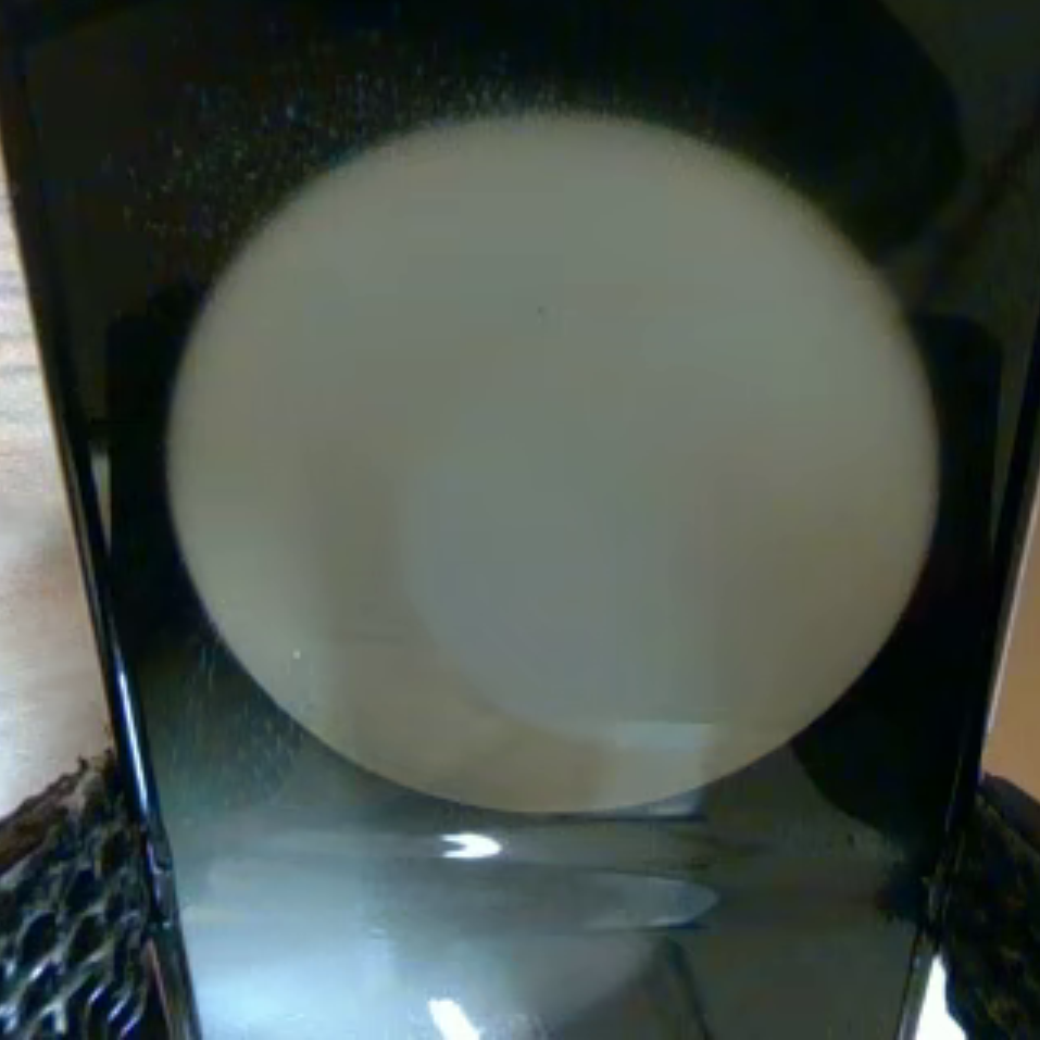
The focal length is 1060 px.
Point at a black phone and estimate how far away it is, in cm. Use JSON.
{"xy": [859, 17], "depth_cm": 6.8}
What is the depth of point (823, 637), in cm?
8.3
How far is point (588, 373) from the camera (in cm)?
7.6
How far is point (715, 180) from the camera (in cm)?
7.2
